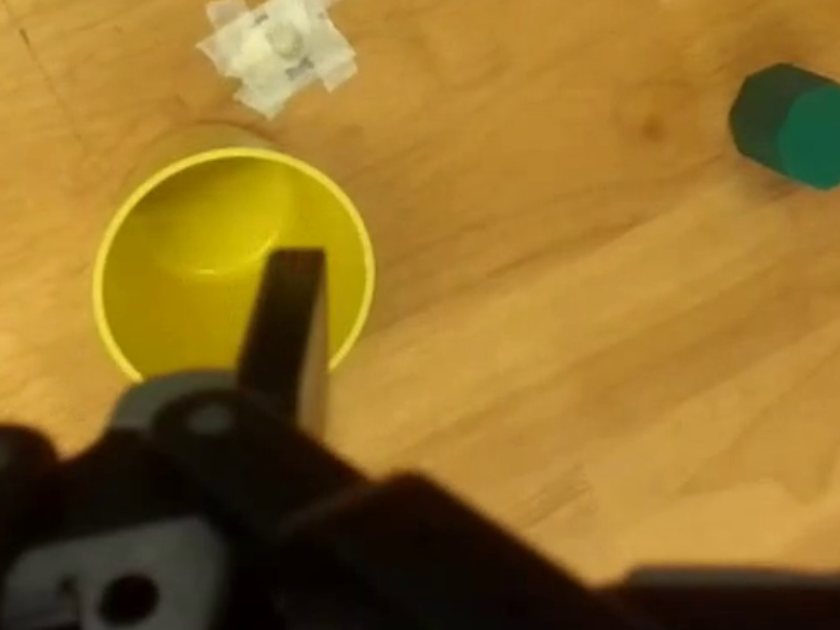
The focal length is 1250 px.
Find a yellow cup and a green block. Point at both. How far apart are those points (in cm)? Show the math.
Yellow cup: at (224, 202), depth ≈ 42.4 cm
Green block: at (801, 116), depth ≈ 42.9 cm
Difference in the image plane ≈ 19.9 cm
Depth difference = 42.9 − 42.4 = 0.5 cm
Straight-line distance = √(difference in the image plane² + depth difference²) = √(19.9² + 0.5²) = 19.9 cm
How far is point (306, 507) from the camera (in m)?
0.096
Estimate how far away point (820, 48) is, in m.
0.469
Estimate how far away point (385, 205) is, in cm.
44.2
